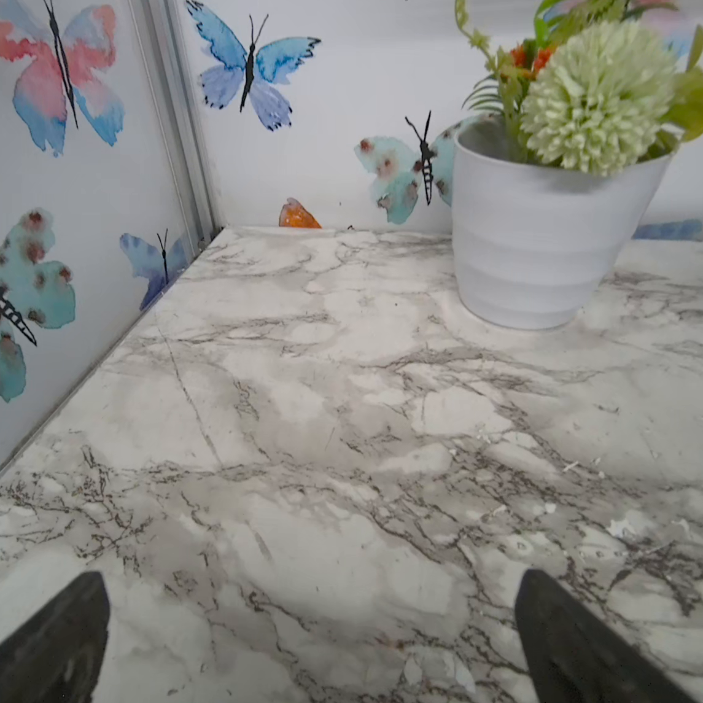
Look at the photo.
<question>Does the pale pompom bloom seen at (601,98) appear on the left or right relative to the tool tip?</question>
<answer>My answer: right.</answer>
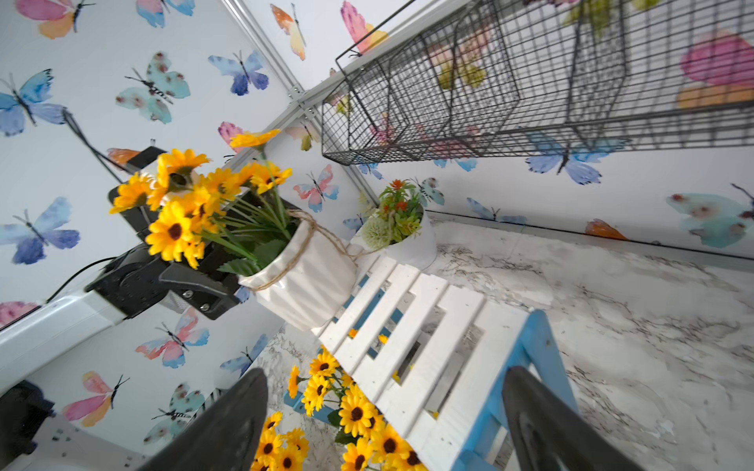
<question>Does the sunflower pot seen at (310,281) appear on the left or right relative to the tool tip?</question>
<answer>My answer: left.</answer>
